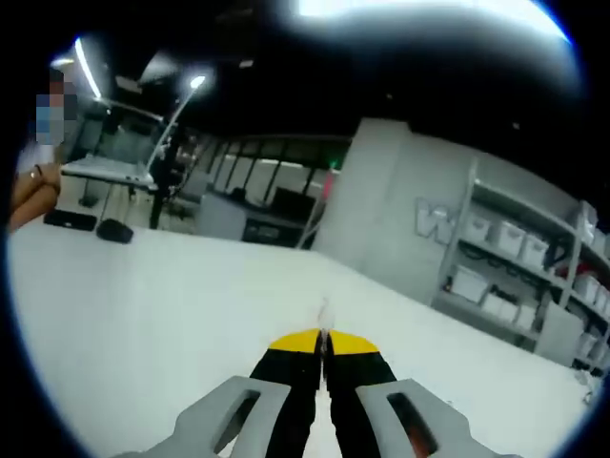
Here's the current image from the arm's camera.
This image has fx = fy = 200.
For this image, is the point at [390, 360] less than 0.5m away from the camera?
Yes
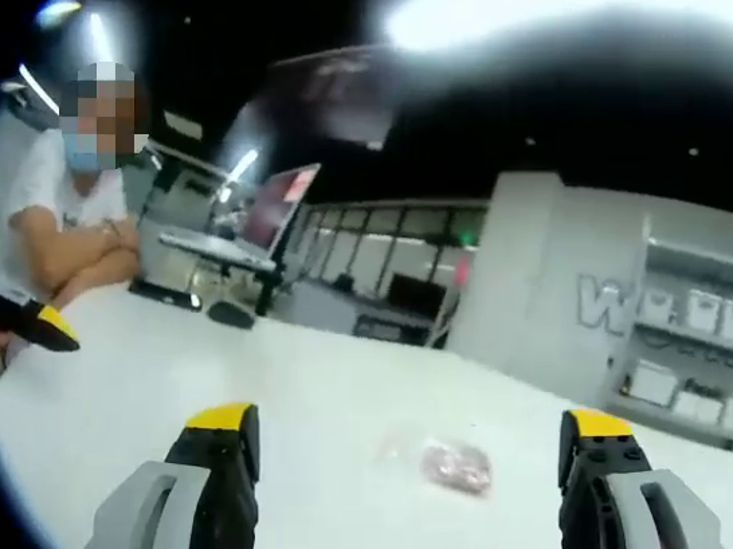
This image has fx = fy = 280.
For this image, is the point at [469, 326] less than 1m away from the camera?
No
